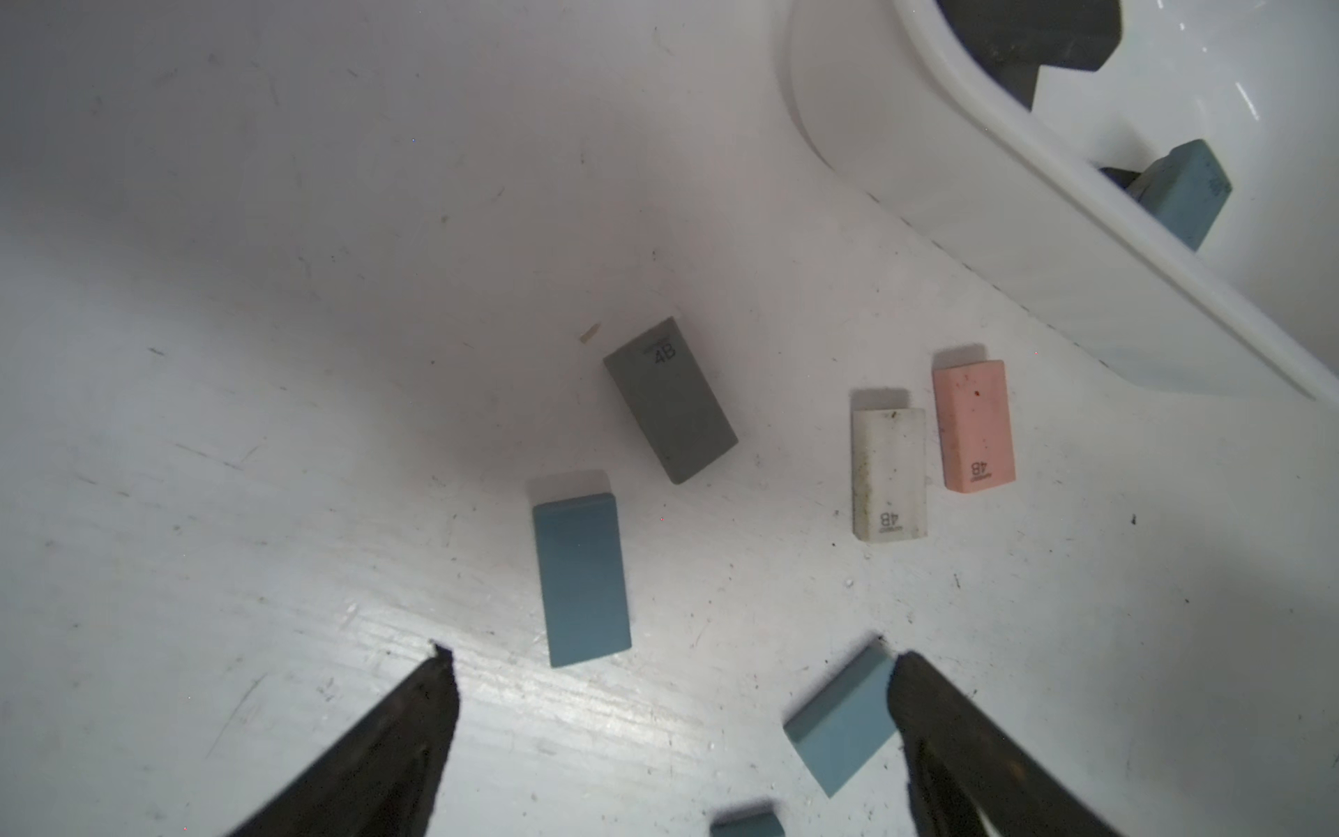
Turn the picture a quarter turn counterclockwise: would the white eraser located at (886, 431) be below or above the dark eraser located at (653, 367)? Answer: Above.
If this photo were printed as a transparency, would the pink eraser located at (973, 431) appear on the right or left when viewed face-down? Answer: Left.
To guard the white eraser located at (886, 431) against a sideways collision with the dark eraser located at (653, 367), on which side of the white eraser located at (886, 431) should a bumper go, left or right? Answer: Left.
